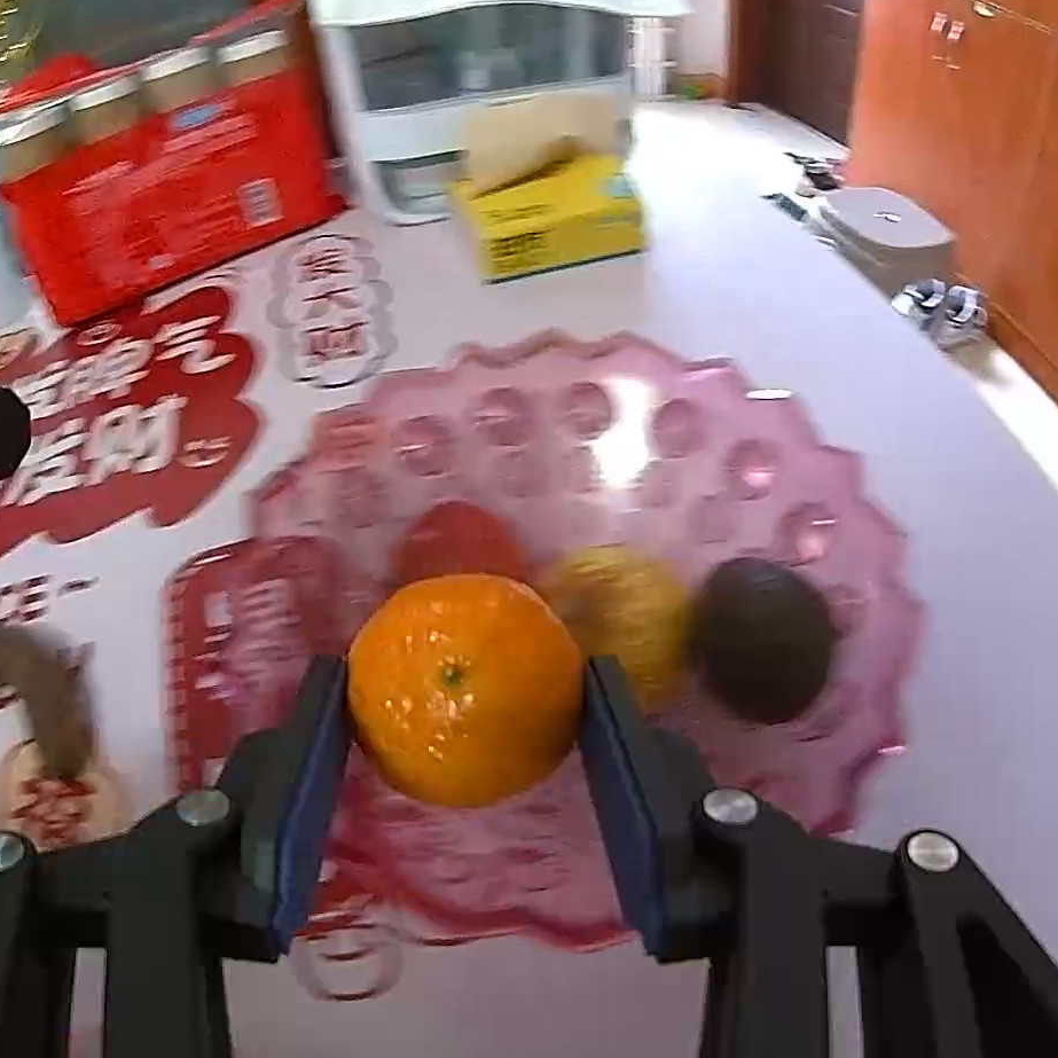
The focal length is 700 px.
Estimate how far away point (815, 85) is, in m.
2.345
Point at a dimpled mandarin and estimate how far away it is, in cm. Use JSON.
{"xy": [463, 705], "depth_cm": 9.9}
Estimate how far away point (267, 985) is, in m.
0.219
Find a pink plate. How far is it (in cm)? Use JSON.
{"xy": [575, 417], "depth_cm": 34.8}
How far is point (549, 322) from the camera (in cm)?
47.1
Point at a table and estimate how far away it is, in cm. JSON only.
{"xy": [863, 343], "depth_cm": 42.7}
